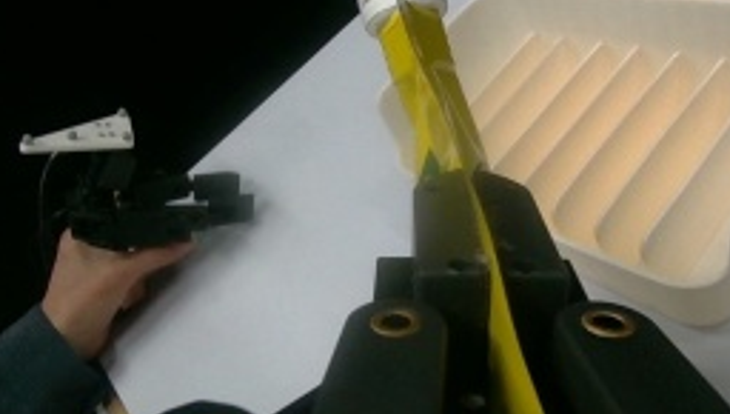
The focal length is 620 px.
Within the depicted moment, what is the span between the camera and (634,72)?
13.76 inches

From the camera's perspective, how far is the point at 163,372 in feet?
1.513

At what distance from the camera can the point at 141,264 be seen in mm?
495

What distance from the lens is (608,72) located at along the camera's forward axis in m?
0.366

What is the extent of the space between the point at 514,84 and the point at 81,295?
35.2 centimetres

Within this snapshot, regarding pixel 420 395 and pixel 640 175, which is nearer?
pixel 420 395

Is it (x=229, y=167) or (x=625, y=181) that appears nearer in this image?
(x=625, y=181)

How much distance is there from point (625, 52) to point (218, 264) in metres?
0.347

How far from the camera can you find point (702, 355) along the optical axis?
0.926ft

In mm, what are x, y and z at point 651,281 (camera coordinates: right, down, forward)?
(129, 33, 271)

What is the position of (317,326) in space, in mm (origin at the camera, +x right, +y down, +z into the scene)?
(-31, 79, 415)

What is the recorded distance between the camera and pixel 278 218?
51.8 centimetres

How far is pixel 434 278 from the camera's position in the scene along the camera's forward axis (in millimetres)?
78

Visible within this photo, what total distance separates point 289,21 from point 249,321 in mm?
975

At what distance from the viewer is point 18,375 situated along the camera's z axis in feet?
1.499

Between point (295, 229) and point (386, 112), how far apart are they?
141 millimetres

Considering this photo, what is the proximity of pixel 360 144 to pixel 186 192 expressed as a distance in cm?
15.4

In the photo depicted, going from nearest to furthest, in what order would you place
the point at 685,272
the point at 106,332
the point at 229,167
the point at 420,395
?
the point at 420,395
the point at 685,272
the point at 106,332
the point at 229,167

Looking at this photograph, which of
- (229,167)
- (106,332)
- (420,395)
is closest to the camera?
(420,395)

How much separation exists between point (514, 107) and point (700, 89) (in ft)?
0.352

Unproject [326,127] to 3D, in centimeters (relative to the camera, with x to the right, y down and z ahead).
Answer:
(-3.5, -7.4, 57.7)

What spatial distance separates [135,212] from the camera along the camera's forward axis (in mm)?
480

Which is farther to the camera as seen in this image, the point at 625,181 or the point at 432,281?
the point at 625,181
